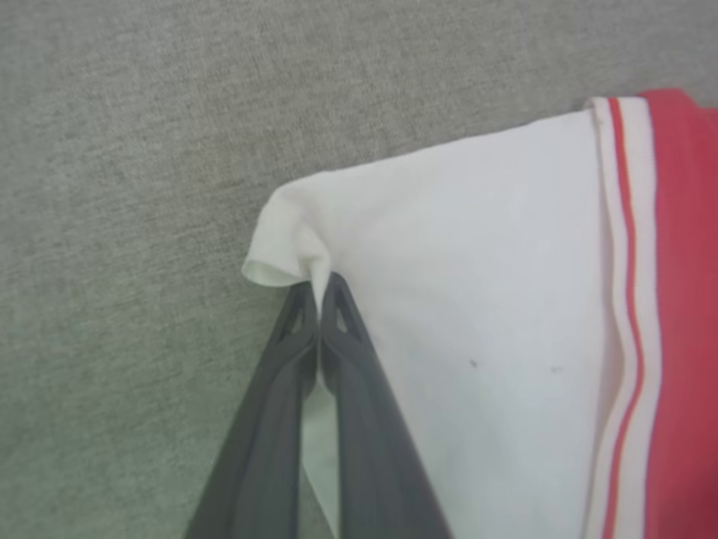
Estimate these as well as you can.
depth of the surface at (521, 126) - 12.4cm.
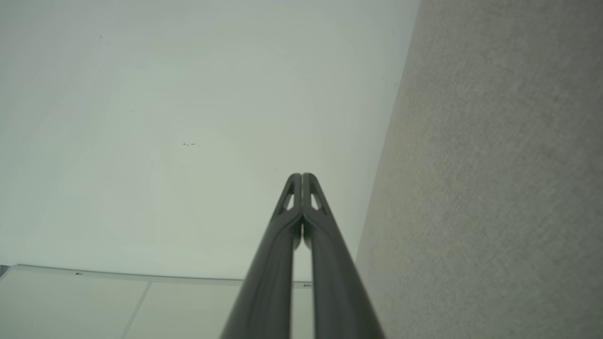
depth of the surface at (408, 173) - 30.6cm.
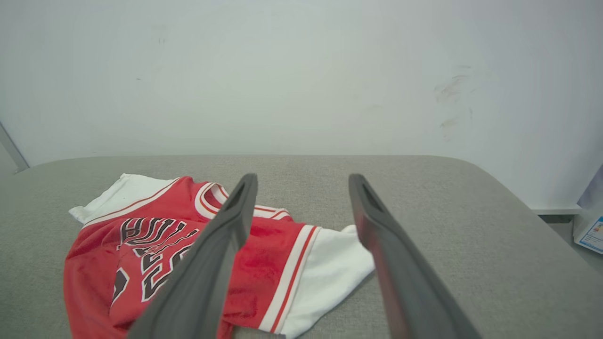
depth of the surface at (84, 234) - 28.8cm.
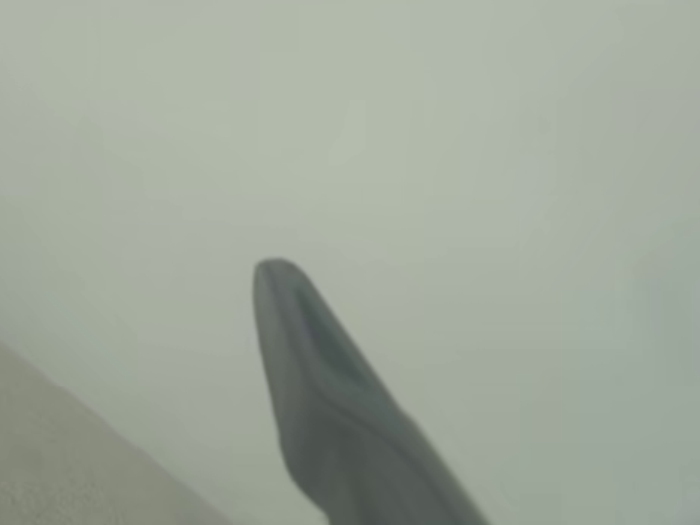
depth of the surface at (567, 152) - 80.4cm.
